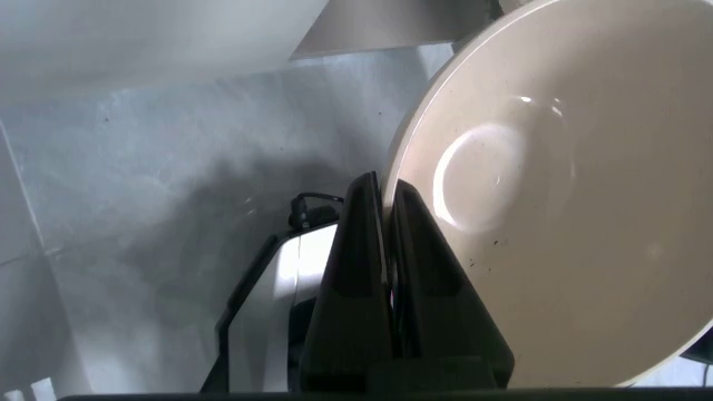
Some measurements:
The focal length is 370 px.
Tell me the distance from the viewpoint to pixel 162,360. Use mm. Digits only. 679
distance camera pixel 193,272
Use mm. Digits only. 683
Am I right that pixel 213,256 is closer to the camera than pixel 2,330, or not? No
